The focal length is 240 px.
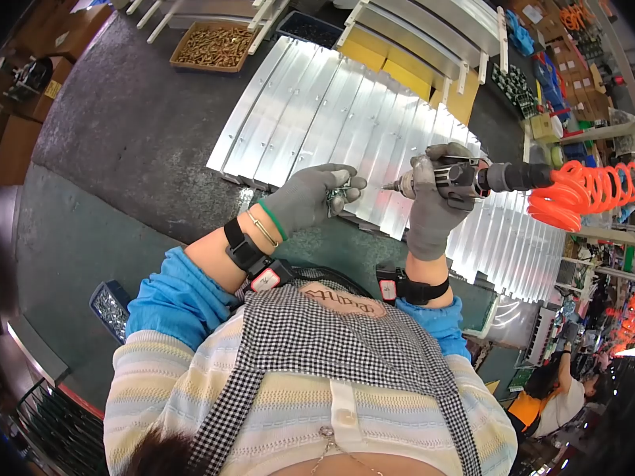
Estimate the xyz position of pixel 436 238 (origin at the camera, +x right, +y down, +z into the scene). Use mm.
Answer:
(145, 1, 273)

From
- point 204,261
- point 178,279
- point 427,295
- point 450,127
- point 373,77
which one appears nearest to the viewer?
point 178,279

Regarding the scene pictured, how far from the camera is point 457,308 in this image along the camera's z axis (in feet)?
1.00

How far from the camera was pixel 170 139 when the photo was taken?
1.361 feet

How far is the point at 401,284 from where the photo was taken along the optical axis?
0.34 m

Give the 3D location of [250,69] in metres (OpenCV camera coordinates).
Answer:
(-0.149, -0.367, 0.424)

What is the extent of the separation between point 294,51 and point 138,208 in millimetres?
441

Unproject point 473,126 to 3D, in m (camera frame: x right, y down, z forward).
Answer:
(0.467, -0.334, 0.566)

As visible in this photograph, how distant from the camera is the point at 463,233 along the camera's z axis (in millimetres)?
1554

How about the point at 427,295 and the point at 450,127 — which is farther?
the point at 450,127

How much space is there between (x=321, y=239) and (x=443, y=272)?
0.849 feet

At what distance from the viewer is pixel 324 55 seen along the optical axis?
366mm

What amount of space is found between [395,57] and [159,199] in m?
0.64

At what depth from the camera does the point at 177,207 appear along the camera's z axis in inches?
16.98

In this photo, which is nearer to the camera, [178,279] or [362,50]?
[178,279]

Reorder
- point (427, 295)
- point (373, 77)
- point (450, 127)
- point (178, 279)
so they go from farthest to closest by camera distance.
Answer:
point (450, 127)
point (373, 77)
point (427, 295)
point (178, 279)

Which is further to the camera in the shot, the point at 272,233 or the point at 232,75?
the point at 232,75

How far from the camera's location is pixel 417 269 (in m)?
0.30

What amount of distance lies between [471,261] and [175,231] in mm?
1907

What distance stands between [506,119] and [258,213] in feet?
2.94

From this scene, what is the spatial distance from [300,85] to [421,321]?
423 millimetres

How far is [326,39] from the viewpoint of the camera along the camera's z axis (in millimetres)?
425

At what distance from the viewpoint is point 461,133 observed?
43.6cm
